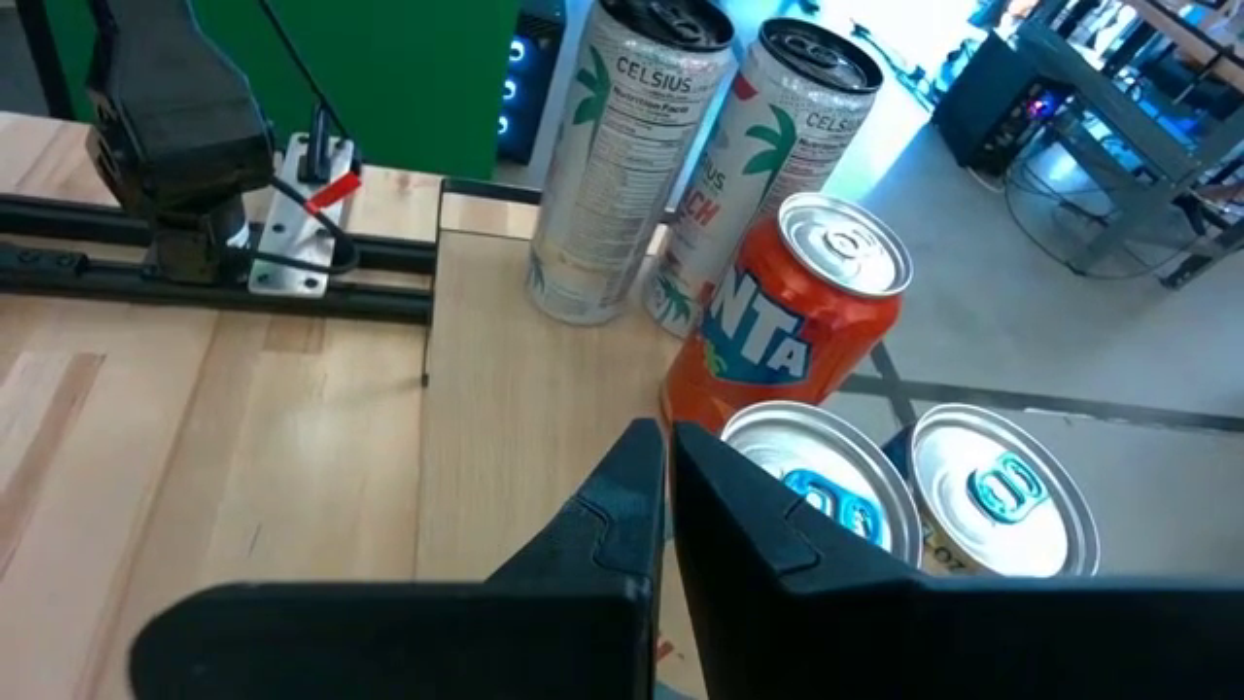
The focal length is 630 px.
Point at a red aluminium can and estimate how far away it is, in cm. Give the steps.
Pixel: (801, 312)
Opposite edges: (718, 286), (853, 367)
Size in pixels = sqrt((853 - 718)^2 + (367 - 286)^2) = 157 px
Real size ≈ 6.0 cm
Distance from the camera = focal length * real size / size in pixels = 630 * 6.0 / 157 = 24.1 cm
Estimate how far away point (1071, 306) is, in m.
2.435
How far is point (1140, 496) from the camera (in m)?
1.840
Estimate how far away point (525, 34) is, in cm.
169.8
